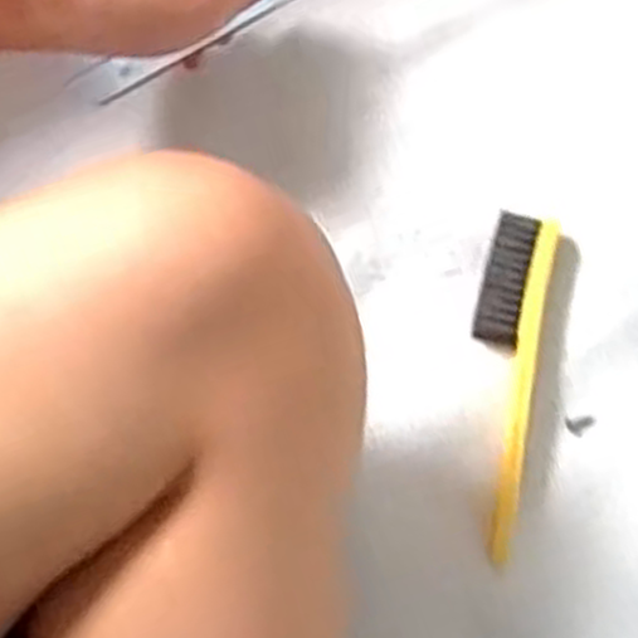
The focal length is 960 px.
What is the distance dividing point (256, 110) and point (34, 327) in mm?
237

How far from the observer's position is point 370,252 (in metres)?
0.49

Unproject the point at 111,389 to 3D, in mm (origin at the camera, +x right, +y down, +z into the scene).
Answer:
(-64, 22, 296)

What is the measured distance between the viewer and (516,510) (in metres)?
0.44

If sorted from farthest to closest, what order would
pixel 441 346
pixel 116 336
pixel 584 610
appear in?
pixel 441 346 > pixel 584 610 > pixel 116 336

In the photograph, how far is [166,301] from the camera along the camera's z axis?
0.968ft

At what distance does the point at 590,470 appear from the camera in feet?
1.48

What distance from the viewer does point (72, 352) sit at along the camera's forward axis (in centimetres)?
29.3

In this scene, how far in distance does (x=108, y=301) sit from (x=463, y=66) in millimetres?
301

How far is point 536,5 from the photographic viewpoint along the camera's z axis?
536 mm

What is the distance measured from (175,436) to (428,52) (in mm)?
306

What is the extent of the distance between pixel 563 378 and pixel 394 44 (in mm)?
200

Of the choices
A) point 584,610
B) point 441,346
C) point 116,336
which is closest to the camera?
point 116,336

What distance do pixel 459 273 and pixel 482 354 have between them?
0.147 feet

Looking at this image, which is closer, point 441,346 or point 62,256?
point 62,256

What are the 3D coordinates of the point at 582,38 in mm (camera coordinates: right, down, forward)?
(141, -149, 530)

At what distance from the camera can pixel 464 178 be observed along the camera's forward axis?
1.656 feet

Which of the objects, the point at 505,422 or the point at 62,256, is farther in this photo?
the point at 505,422

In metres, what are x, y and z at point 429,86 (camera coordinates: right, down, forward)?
(0.059, -0.122, 0.522)

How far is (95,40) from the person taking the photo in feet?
1.36

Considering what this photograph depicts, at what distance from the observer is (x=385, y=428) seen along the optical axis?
0.45 metres

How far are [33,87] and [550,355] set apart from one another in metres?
0.27
